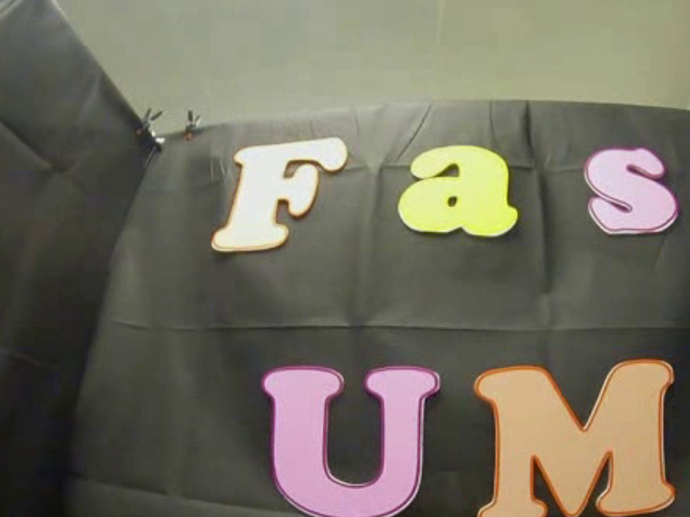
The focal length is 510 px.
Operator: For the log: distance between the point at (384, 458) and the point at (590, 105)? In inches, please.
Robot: 37.4 in.
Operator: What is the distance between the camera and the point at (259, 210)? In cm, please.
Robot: 103.1 cm.
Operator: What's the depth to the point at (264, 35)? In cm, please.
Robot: 205.2 cm.
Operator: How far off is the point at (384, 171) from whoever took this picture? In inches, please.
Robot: 39.6 in.
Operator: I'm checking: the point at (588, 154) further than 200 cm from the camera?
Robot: No.
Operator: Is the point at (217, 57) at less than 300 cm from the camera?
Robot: Yes.
